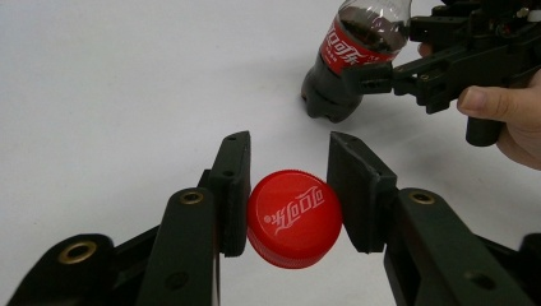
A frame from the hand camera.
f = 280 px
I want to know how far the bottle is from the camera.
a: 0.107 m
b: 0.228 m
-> b: 0.228 m
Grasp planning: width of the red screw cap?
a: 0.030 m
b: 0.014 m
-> a: 0.030 m
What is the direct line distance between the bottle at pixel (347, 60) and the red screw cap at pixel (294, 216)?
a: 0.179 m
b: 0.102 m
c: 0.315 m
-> a: 0.179 m
